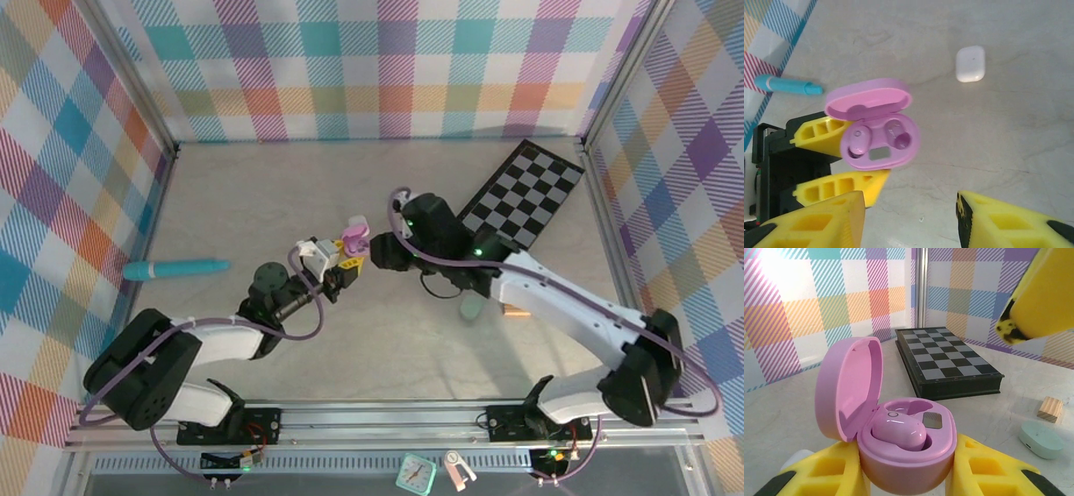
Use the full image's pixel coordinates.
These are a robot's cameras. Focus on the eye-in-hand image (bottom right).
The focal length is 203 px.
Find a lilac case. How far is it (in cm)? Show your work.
Pixel: (908, 469)
Opposite edges: (824, 359), (943, 479)
Apparent size = √((943 − 824)² + (479 − 359)²) = 169 px
Actual size ≈ 5.7 cm
Depth = focal length × actual size ÷ apparent size = 203 × 5.7 ÷ 169 = 6.8 cm
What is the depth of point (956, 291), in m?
0.744
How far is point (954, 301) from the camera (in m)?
0.765
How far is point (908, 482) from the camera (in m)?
0.065
